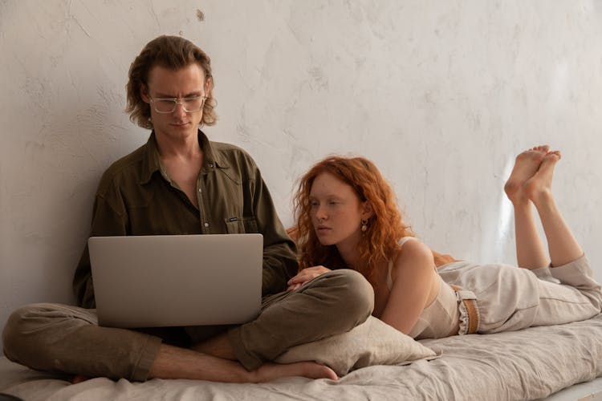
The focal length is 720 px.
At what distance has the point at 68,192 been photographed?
2254 millimetres

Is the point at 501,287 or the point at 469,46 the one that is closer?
the point at 501,287

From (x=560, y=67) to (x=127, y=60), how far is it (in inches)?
105

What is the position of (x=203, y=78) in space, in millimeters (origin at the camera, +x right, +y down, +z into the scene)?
(-305, -381, 2242)

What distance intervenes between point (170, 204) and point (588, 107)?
9.83ft

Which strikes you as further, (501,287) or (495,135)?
(495,135)

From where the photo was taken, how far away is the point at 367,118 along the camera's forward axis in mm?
3104

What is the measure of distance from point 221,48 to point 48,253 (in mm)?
946

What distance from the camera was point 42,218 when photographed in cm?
221

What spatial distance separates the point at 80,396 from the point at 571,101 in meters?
3.46

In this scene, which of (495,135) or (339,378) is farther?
(495,135)

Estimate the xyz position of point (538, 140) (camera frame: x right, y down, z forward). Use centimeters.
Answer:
(131, -33, 394)

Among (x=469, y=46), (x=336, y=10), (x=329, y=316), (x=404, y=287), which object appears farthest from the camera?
(x=469, y=46)

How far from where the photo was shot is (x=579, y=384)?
2133 millimetres

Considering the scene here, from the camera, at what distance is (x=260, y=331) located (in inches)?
69.6

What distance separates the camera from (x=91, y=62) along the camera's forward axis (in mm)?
2283

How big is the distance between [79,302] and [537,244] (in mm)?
1795

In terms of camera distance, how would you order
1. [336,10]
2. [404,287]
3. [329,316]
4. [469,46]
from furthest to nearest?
[469,46] > [336,10] > [404,287] > [329,316]

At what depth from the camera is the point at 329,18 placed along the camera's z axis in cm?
294

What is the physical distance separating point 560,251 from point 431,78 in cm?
107

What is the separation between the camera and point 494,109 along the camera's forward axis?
3.69 meters

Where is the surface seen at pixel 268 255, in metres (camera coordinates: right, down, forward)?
(-0.10, 0.18, 2.31)

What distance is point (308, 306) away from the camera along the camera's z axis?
69.4 inches
